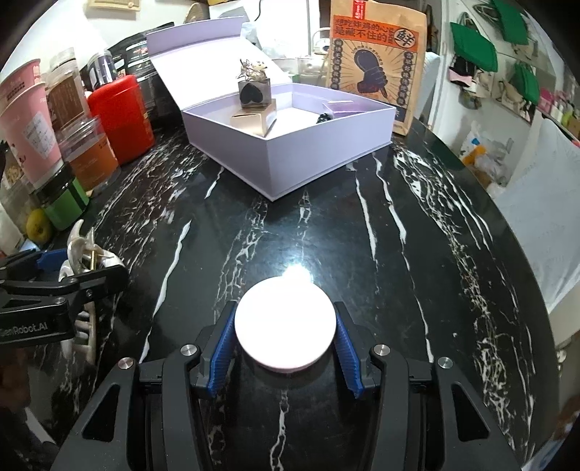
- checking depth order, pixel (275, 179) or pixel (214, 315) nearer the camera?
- pixel (214, 315)
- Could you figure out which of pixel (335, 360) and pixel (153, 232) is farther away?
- pixel (153, 232)
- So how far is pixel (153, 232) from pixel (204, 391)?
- 16.7 cm
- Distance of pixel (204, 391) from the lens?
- 6.2 cm
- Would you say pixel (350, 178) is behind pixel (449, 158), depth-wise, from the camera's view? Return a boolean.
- false
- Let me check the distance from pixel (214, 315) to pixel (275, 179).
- 11.8 cm
